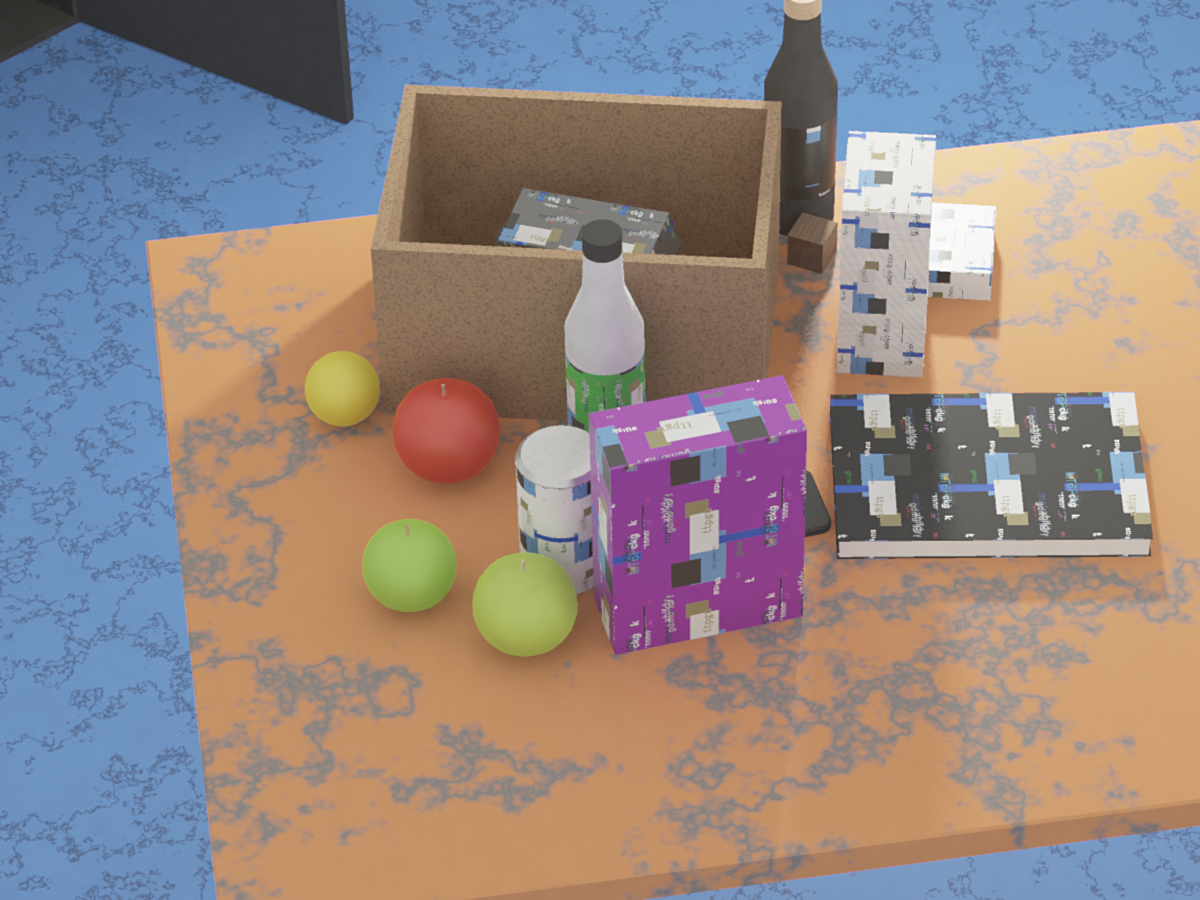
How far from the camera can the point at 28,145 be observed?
4318 millimetres

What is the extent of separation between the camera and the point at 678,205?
10.372ft

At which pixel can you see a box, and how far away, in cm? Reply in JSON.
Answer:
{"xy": [961, 251], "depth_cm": 316.9}

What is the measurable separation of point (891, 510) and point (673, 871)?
14.81 inches

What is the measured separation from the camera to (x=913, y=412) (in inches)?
120.01

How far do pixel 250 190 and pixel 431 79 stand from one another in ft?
0.881

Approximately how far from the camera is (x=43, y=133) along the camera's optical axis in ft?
14.213

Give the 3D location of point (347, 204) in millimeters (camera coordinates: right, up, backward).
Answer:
(-274, 266, -4235)

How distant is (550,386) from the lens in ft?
10.017

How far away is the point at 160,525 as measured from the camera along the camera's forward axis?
3.886 meters

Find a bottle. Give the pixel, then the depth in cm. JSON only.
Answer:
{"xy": [804, 115], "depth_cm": 314.1}

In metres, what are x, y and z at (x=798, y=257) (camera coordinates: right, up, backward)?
(0.162, 0.157, -3.197)

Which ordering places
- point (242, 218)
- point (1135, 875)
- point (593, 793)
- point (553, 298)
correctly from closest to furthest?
1. point (593, 793)
2. point (553, 298)
3. point (1135, 875)
4. point (242, 218)

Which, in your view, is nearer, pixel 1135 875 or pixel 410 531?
pixel 410 531

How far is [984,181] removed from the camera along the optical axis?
3278 mm

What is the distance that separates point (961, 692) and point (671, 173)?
0.529 metres

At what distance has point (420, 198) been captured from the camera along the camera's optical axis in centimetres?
316.7

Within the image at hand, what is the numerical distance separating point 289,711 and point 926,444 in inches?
21.36
